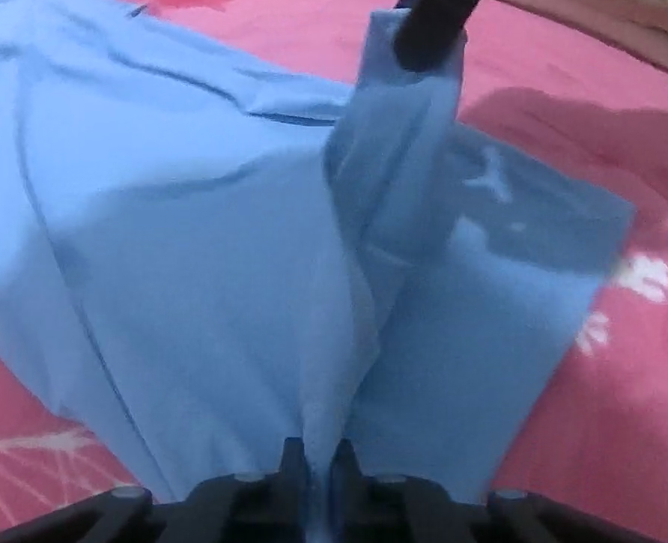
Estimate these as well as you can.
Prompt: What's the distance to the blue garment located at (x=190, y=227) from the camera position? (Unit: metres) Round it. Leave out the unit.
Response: 0.29

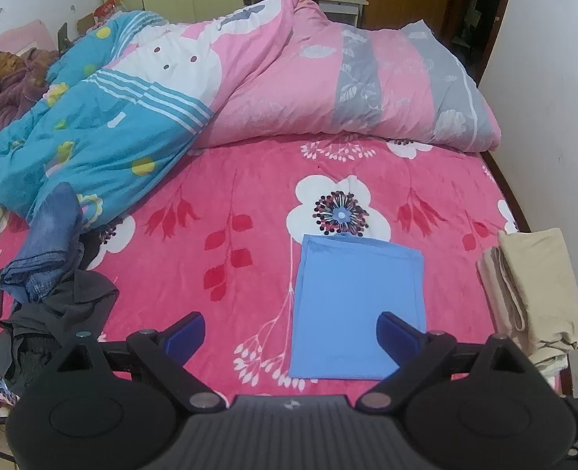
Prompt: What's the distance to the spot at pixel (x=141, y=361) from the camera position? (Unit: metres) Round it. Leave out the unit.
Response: 0.07

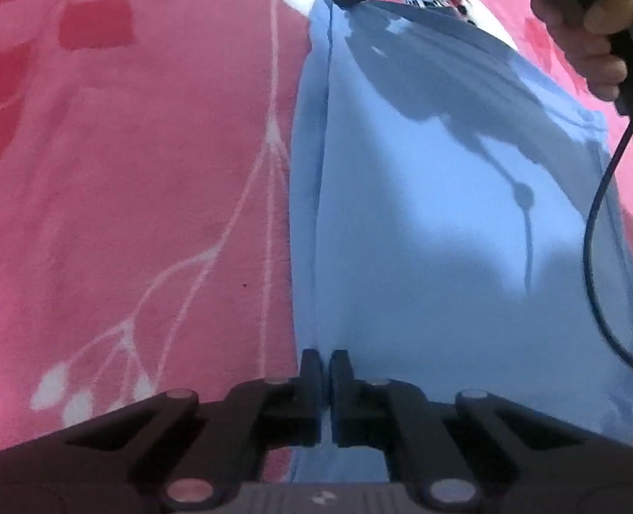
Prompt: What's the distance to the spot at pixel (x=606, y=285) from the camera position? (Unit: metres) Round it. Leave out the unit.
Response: 0.25

